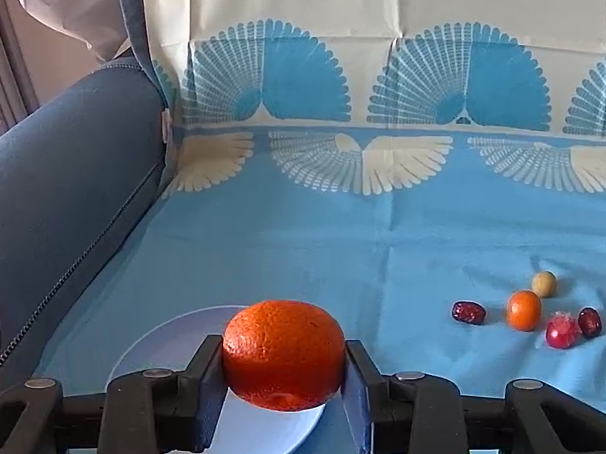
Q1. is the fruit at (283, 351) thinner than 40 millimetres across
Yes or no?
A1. Yes

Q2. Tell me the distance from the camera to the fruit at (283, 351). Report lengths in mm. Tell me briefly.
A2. 122 millimetres from the camera.

